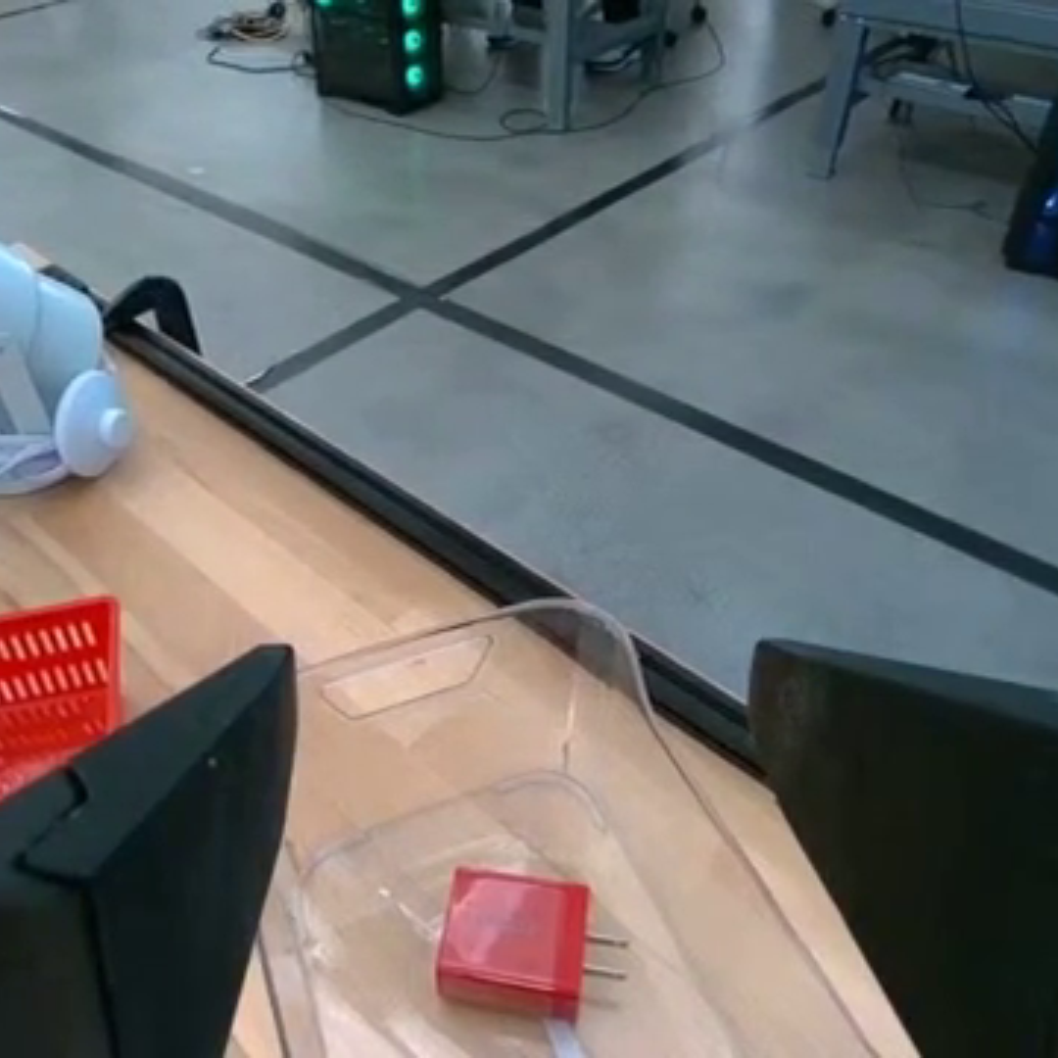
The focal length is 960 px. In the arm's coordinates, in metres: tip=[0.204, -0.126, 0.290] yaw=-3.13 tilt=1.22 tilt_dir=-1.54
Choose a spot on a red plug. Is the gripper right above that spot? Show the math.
Red plug: at (512, 944)
Where the gripper would land: below the image
Error right in the image ~ -0.001 m
Error up in the image ~ 0.103 m
Image right, in the arm's axes = (cos(yaw), sin(yaw)) = (cos(-3.13), sin(-3.13)) = (-1.000, -0.012)
Image up, in the arm's axes = (-sin(yaw), cos(yaw)) = (0.012, -1.000)
Move = error right * image right + error up * image up = -0.001 * (-1.000, -0.012) + 0.103 * (0.012, -1.000) = (0.002, -0.103) m
Goal = tip + move = (0.204, -0.126) + (0.002, -0.103) = (0.206, -0.229) m
Length of the move = sqrt(0.002**2 + (-0.103)**2) = 0.103 m
Lined up (within 0.02 m)? 0.103 >= 0.02, so no
